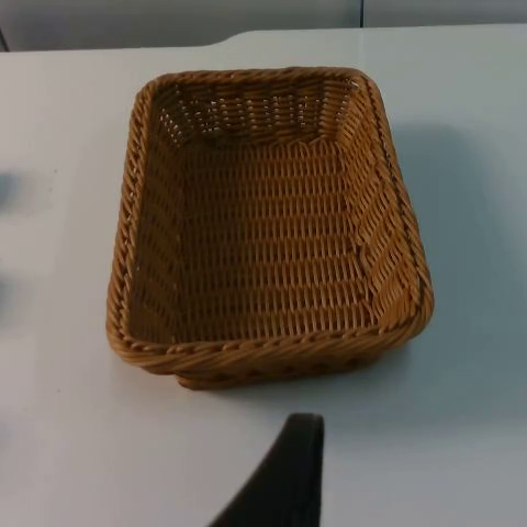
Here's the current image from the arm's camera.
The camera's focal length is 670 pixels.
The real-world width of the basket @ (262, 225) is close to 19.8 centimeters.
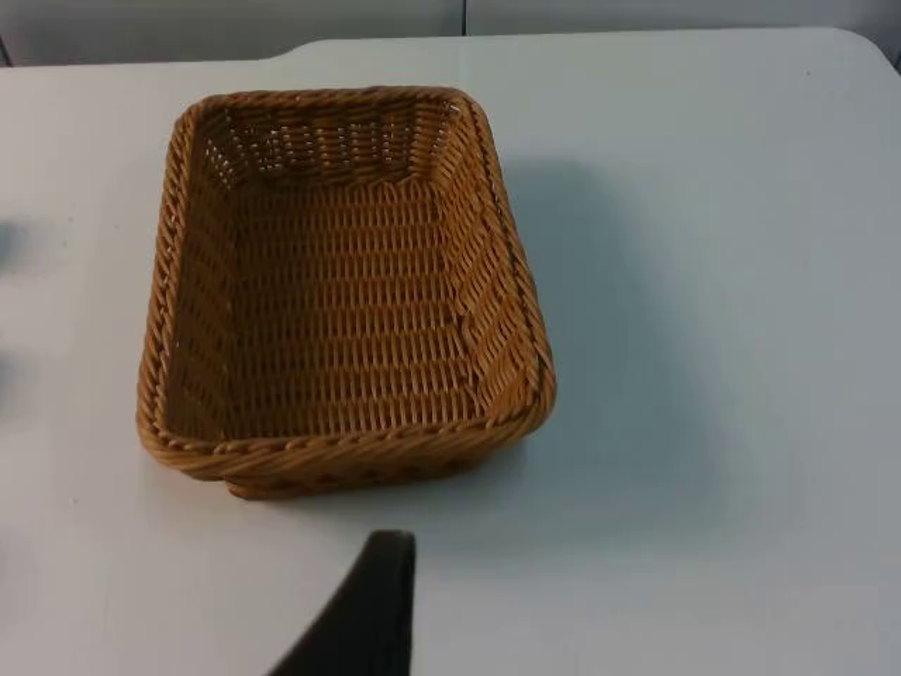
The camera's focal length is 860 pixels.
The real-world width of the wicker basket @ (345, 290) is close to 19.8 centimeters.
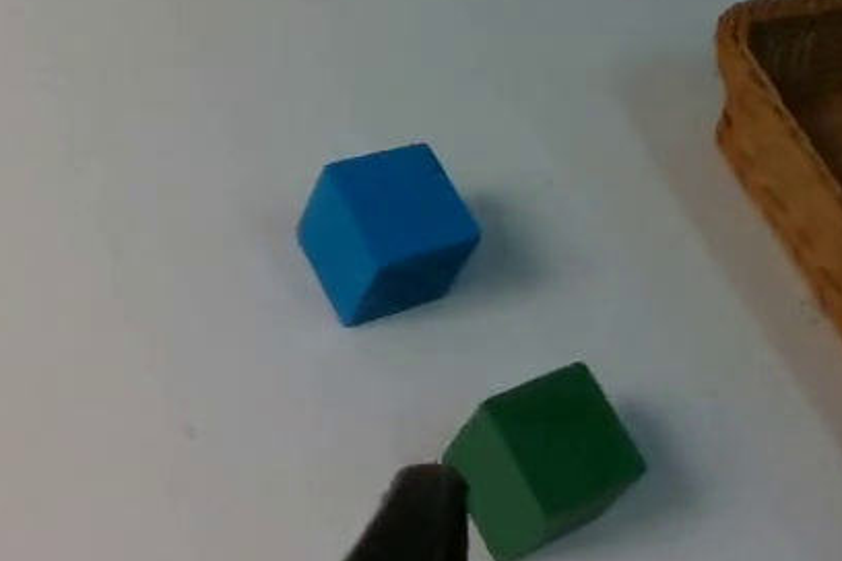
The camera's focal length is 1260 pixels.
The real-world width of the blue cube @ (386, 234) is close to 6.9 centimeters.
